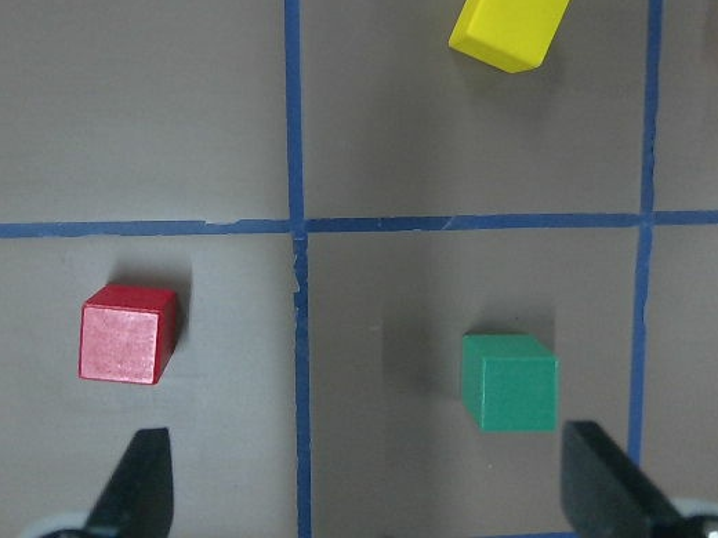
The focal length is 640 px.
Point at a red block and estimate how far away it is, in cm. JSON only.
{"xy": [129, 323], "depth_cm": 38.8}
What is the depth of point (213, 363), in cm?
44.6
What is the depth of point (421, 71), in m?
0.427
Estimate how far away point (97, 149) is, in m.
0.425
